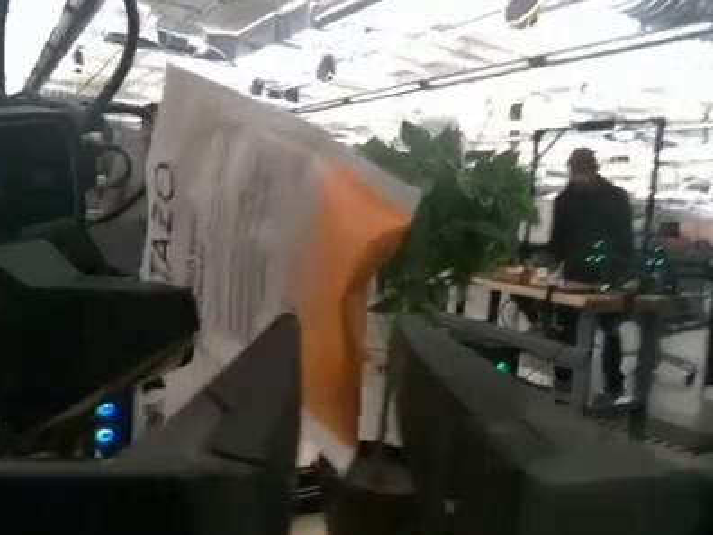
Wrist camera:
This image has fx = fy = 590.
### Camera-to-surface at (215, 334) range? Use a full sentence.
Looking through the camera, the surface at (215, 334) is about 0.140 m away.

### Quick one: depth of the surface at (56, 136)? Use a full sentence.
In this image, the depth of the surface at (56, 136) is roughly 0.215 m.

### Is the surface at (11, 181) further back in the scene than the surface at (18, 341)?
yes

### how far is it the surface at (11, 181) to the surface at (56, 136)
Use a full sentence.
The segment joining the surface at (11, 181) and the surface at (56, 136) has a length of 0.025 m.

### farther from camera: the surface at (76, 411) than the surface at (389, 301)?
no

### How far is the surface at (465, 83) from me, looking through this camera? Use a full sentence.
From the viewpoint of this photo, the surface at (465, 83) is 4.667 m away.

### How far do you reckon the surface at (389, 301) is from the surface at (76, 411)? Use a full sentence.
Between the surface at (389, 301) and the surface at (76, 411), the distance is 0.386 m.

